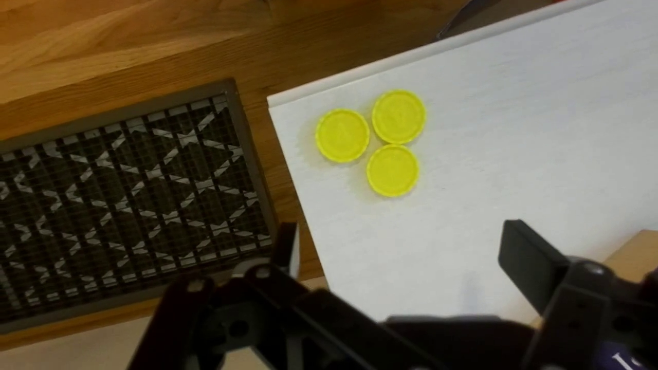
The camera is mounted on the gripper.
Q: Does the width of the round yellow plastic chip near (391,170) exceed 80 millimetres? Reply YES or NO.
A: NO
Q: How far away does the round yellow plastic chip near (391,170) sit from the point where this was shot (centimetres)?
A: 22.9 centimetres
